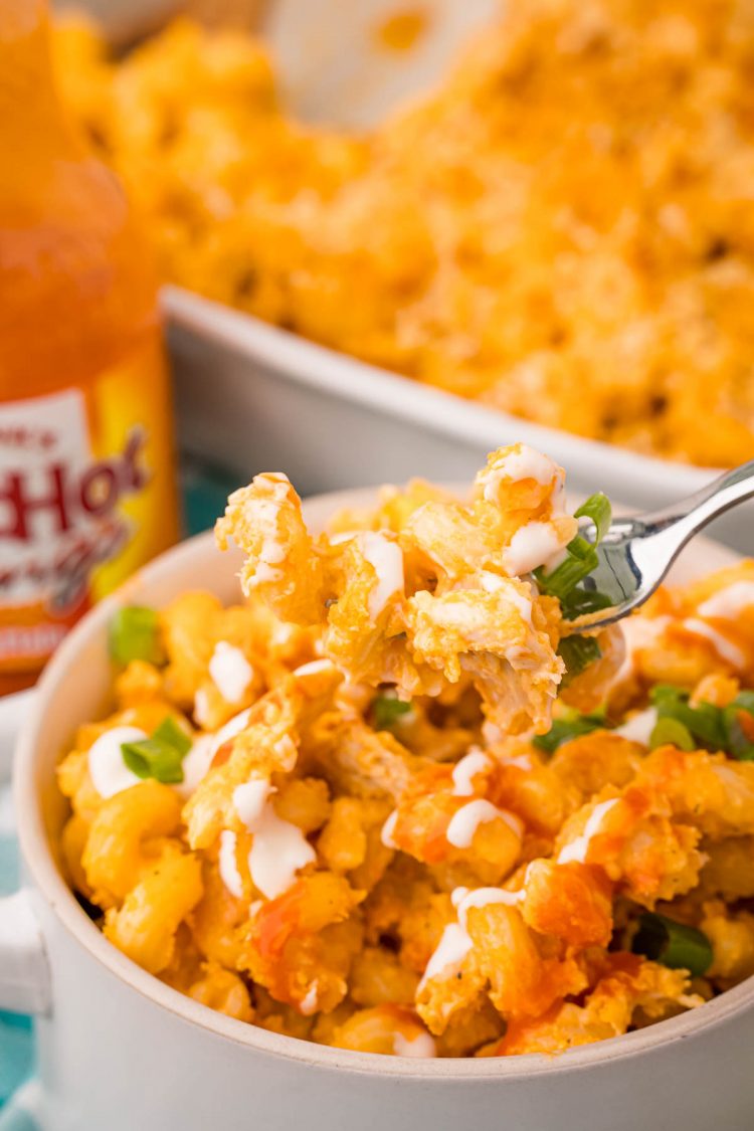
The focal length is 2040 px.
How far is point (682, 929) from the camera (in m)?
0.309
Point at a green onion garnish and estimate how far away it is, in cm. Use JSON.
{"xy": [579, 563], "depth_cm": 29.6}
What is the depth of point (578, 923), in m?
0.294
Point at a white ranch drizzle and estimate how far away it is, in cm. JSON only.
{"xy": [270, 839], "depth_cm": 30.9}
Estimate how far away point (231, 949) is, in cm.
30.7
